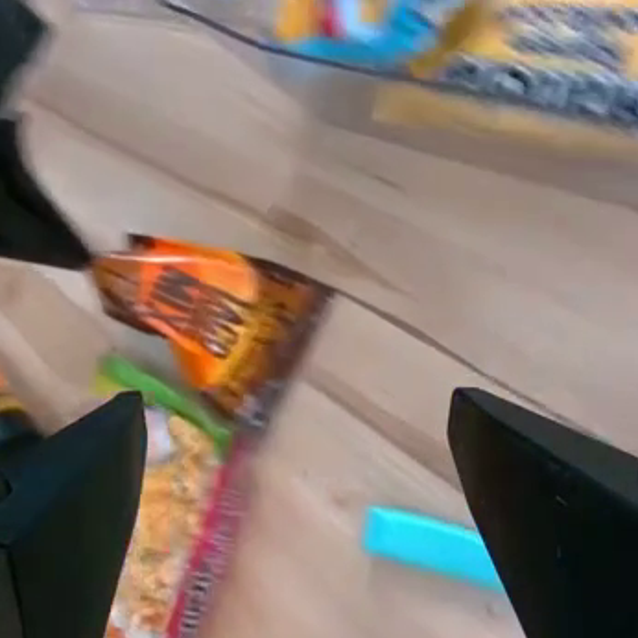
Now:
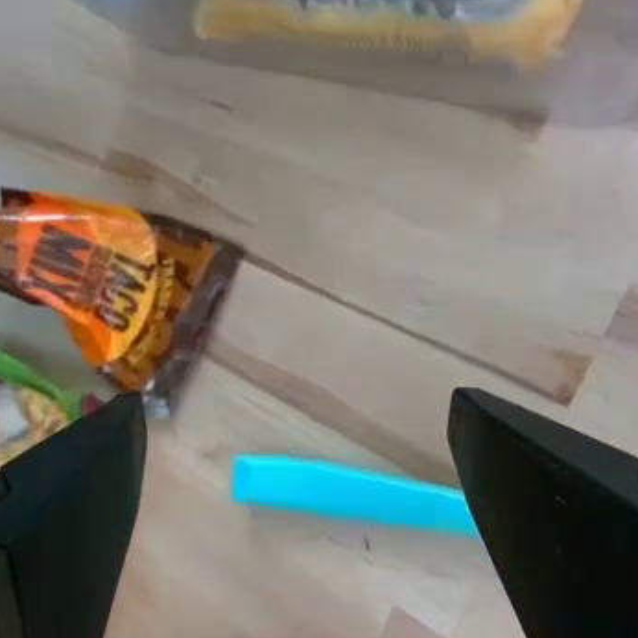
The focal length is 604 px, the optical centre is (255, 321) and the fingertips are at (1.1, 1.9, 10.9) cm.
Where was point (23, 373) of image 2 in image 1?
[173, 400]
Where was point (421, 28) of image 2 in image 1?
[601, 139]
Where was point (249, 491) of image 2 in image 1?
[377, 542]
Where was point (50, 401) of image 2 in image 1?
[198, 430]
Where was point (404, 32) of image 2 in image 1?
[584, 140]
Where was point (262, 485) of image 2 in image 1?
[389, 538]
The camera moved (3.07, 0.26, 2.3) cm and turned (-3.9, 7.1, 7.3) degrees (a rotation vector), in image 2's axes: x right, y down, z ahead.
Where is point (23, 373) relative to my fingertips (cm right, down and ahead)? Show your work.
Same point in image 1: (173, 400)
Lens distortion: small
Without the rotation = (173, 400) rotated by (3.9, -7.1, -7.3) degrees = (105, 375)
Shift in x = 105 - 23 = 82 px
Pixels from centre = 105 - 255 = -150 px
Depth = (focal length * move right - pixels from centre * move ahead) / shift = (604 * 3.07 - (-150) * 2.3) / 82 = (1854.28 - (-345)) / 82 = 2199.28 / 82 = 26.8 cm
Right of the camera = (x - centre x) * depth / focal length = (23 - 255) * 26.8 / 604 = -10.3 cm
Down from the camera = (y - centre y) * depth / focal length = (373 - 321) * 26.8 / 604 = 2.3 cm
From the fingertips = (right, down, depth) - fingertips = (-10.3, 2.3, 26.8) - (1.1, 1.9, 10.9) = (-11.4, 0.4, 15.9) cm
Between the fingers? no
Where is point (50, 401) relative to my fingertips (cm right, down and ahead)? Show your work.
Same point in image 1: (198, 430)
Lens distortion: small
Without the rotation = (198, 430) rotated by (3.9, -7.1, -7.3) degrees = (134, 401)
Shift in x = 134 - 50 = 84 px
Pixels from centre = 134 - 255 = -121 px
Depth = (focal length * move right - pixels from centre * move ahead) / shift = (604 * 3.07 - (-121) * 2.3) / 84 = (1854.28 - (-278.3)) / 84 = 2132.58 / 84 = 25.4 cm
Right of the camera = (x - centre x) * depth / focal length = (50 - 255) * 25.4 / 604 = -8.6 cm
Down from the camera = (y - centre y) * depth / focal length = (401 - 321) * 25.4 / 604 = 3.4 cm
From the fingertips = (right, down, depth) - fingertips = (-8.6, 3.4, 25.4) - (1.1, 1.9, 10.9) = (-9.7, 1.5, 14.5) cm
Between the fingers? no
